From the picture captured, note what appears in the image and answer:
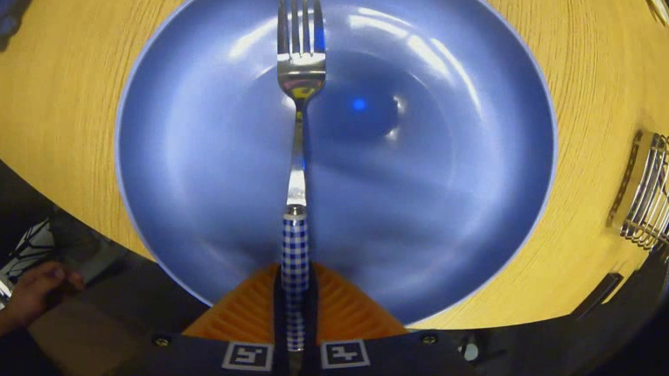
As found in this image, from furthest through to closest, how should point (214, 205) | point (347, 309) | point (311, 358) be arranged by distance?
point (214, 205)
point (347, 309)
point (311, 358)

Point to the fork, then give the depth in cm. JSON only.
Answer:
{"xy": [298, 117], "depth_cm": 11.4}

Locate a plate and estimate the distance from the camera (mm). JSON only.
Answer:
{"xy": [222, 178], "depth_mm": 129}

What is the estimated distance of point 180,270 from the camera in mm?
117

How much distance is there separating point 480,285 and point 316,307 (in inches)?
3.47

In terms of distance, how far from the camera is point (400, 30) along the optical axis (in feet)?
0.352

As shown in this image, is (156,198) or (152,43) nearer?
(152,43)

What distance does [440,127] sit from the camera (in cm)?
12.5

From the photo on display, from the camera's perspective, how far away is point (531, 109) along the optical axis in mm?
107

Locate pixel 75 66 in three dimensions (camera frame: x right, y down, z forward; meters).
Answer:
(-0.173, -0.089, 0.116)

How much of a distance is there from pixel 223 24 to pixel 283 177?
3.32 inches

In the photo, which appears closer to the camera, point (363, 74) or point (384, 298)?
point (363, 74)

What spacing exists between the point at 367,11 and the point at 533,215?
0.135 meters

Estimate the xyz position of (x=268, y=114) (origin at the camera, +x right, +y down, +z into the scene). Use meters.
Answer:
(-0.029, -0.037, 0.120)

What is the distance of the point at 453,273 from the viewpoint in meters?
0.140

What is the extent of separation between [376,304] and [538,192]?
9.6cm

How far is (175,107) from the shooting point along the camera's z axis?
0.362 ft

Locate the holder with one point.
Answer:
(664, 191)

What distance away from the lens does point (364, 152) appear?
0.130m

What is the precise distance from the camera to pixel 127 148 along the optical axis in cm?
9.8
